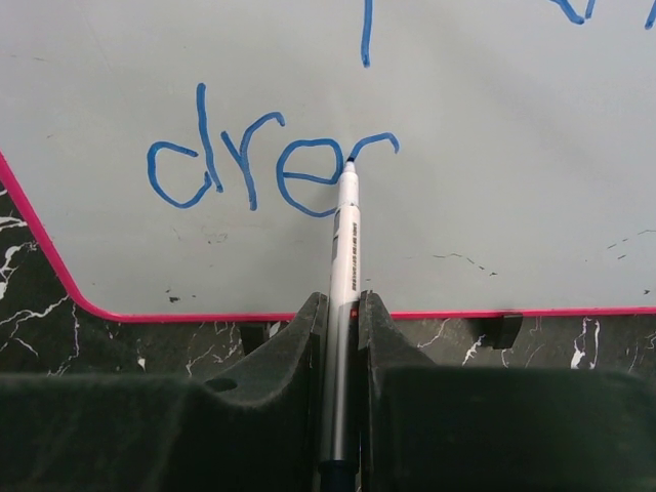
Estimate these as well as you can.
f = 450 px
From the camera's point of view, is pixel [302, 473] more than 20 cm away? (yes/no)
No.
Say how far pixel [278, 162] is from pixel [302, 473]. In centimetres, please. A rough figure will do.
14
What's the camera's distance to pixel [487, 42] (centimetres)? A rough figure will do.
16
What distance separates pixel [59, 300] from the camera (centimetres)? A rough figure will do.
29
